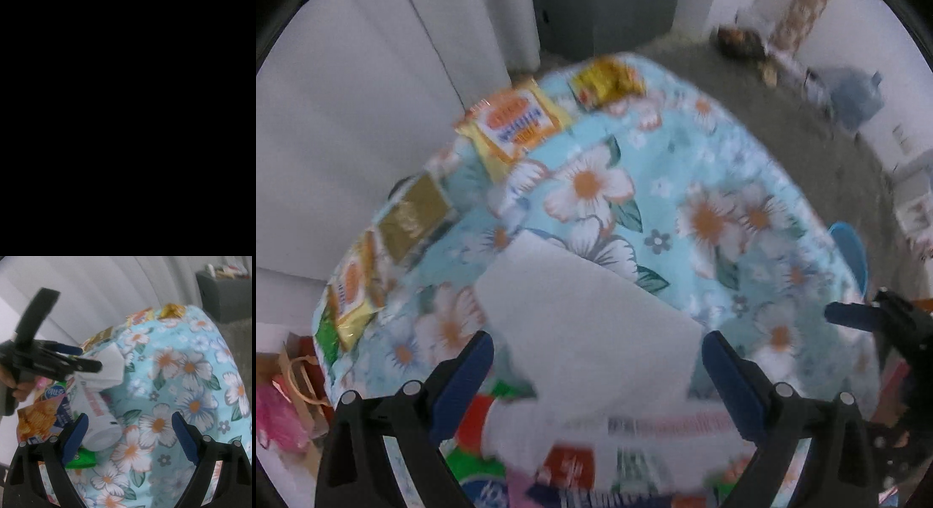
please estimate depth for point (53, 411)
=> Depth: 0.214 meters.
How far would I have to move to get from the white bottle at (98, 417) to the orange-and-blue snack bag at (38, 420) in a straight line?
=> About 0.139 meters, straight-line.
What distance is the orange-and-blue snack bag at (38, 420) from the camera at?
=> About 0.180 meters from the camera.
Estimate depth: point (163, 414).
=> About 0.165 meters.
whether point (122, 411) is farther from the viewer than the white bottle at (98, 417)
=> Yes.
